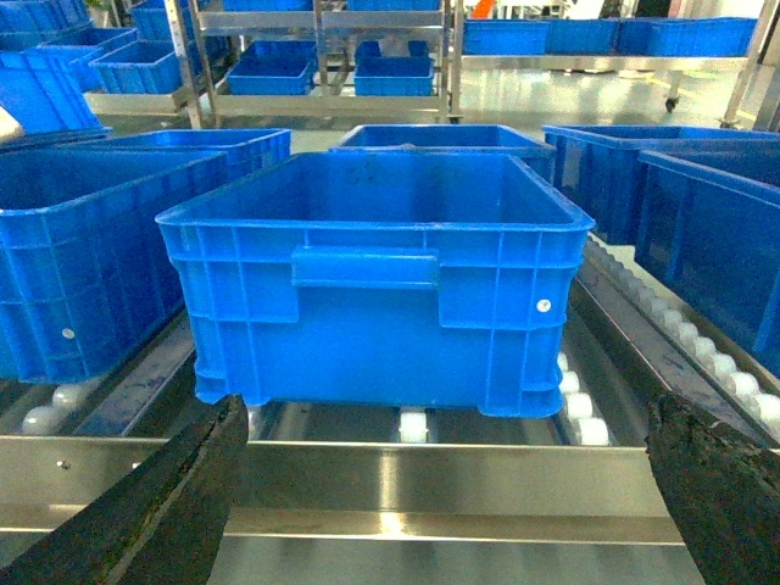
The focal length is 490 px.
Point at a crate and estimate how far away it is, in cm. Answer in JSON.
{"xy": [343, 279], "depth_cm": 34.1}
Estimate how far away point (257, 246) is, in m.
0.349
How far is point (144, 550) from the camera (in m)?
0.066
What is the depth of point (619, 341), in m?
0.512
